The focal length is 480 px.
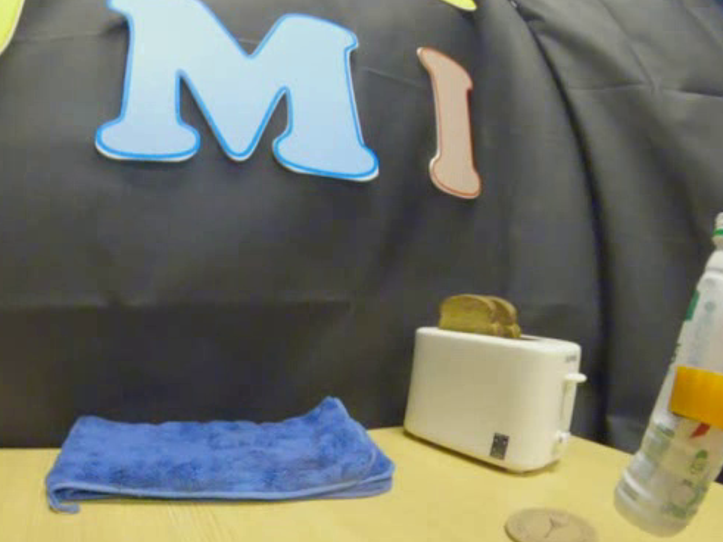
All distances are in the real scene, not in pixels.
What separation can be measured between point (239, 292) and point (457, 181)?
16.88 inches

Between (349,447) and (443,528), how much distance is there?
0.15 metres

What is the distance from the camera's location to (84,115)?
449mm

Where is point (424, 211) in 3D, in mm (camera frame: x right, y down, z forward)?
(100, -102, 711)

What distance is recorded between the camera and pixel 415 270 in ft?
2.28

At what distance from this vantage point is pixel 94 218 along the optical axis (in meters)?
0.45

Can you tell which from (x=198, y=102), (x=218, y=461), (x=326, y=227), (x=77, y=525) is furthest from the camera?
(x=326, y=227)

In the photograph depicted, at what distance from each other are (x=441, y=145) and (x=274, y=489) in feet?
2.05

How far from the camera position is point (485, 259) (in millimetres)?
787

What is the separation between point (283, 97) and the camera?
23.45 inches

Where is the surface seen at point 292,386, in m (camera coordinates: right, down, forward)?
(-0.085, 0.166, 0.579)

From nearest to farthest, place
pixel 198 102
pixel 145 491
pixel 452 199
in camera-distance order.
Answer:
pixel 145 491 < pixel 198 102 < pixel 452 199

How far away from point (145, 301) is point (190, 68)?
1.127 ft

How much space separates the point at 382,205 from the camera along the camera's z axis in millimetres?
667

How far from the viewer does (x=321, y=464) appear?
431mm

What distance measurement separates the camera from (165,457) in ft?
1.25

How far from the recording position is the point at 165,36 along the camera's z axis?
0.51 metres

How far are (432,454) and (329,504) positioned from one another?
0.22 metres

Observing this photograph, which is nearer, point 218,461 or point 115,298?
point 218,461

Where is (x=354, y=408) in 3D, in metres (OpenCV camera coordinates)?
(-0.004, 0.213, 0.634)

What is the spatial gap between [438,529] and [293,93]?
595 mm

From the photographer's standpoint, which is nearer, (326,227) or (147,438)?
(147,438)

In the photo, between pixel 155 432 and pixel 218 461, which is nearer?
pixel 218 461
